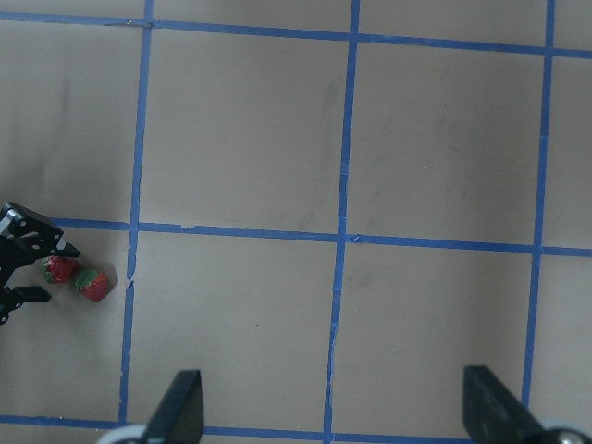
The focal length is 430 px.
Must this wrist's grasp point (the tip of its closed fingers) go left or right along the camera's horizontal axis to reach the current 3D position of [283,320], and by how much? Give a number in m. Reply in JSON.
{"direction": "left", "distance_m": 0.028}

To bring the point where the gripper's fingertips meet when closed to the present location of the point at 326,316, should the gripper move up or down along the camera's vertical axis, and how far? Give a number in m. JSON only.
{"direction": "down", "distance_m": 0.052}

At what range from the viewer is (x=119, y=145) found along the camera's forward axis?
0.502 m

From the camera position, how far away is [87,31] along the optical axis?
502mm

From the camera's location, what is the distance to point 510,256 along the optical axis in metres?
0.513

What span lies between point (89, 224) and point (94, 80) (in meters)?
0.169

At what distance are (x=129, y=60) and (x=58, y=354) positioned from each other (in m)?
0.354

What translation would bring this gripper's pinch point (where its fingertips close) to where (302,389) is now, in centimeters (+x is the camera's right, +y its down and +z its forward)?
(-0.5, 13.9, 34.6)

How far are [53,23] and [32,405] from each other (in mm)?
448

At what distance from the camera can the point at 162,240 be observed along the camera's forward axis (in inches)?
19.81

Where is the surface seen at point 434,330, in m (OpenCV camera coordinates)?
(0.163, 0.127, 0.511)

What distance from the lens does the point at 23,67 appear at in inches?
19.67

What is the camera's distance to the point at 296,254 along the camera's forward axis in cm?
50.7

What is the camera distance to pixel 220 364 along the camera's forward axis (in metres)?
0.504

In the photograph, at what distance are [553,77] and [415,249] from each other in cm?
26.6

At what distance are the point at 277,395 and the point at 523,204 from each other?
370 mm

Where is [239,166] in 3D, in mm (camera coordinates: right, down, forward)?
(-68, -67, 505)

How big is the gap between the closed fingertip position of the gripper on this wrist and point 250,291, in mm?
352

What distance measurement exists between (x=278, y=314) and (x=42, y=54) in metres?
0.413

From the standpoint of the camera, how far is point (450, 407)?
511 millimetres

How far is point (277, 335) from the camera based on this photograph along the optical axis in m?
0.506

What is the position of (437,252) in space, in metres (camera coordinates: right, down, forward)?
(0.166, 0.034, 0.511)
